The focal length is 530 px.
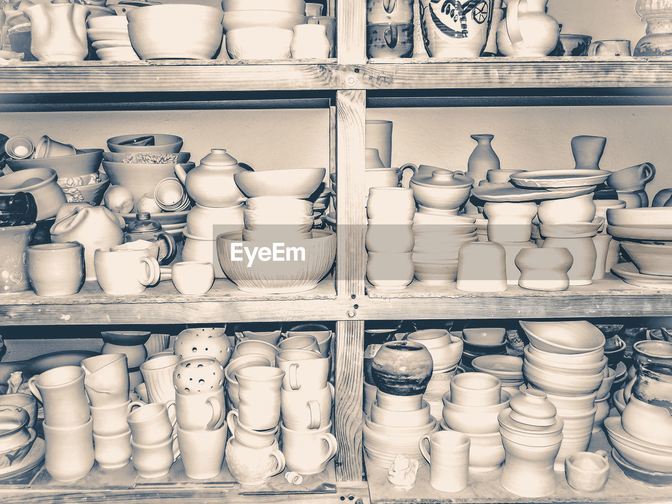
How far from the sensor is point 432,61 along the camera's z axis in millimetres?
1268

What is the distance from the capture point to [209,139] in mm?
1810

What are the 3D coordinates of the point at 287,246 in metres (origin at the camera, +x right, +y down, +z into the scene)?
(-0.12, -0.01, 1.33)

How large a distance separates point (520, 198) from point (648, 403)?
63cm

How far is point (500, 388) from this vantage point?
4.82 feet

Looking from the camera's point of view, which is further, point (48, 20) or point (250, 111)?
point (250, 111)

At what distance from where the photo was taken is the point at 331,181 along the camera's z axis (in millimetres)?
1789

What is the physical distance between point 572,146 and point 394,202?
0.77 m

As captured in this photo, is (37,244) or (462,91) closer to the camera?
(37,244)

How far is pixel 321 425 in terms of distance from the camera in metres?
1.40

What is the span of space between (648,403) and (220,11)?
1.48 meters

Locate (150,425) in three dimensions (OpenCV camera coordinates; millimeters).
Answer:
(-483, 452, 1376)

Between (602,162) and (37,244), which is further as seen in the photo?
(602,162)

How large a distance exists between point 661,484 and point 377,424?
74 centimetres

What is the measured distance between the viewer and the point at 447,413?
145cm

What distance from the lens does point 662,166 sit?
1.87 meters

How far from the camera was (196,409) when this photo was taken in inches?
53.7

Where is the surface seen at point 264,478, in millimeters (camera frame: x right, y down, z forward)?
(-187, 592, 1387)

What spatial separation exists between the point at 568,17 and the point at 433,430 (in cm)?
138

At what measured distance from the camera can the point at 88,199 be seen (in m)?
1.57

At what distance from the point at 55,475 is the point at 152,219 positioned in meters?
0.73
